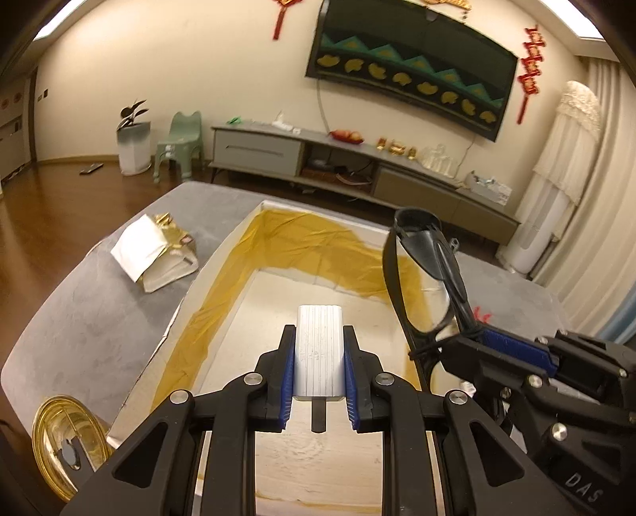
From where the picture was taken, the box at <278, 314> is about 32.1 centimeters away.
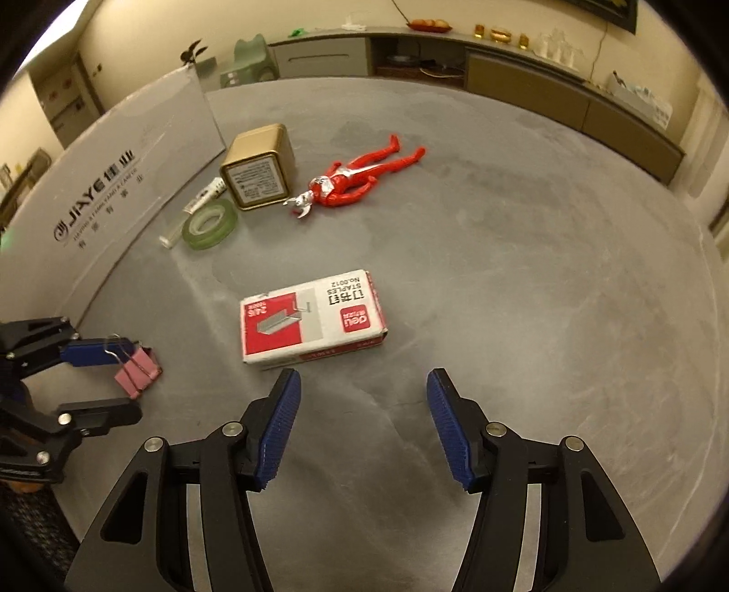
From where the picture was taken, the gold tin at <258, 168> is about 17.2 centimeters away.
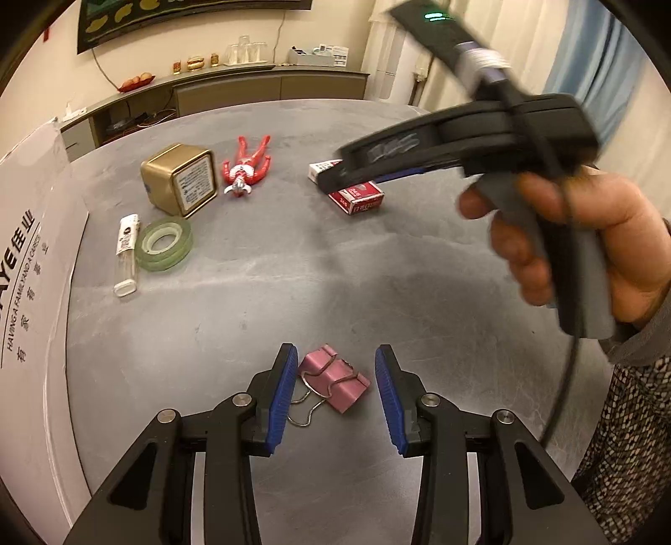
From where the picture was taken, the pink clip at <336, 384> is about 12.0 centimeters away.
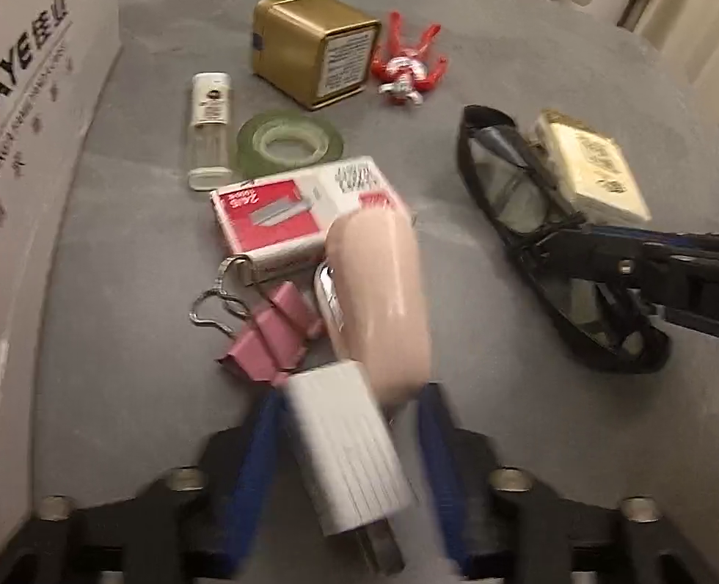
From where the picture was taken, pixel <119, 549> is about 6.1 centimeters away.
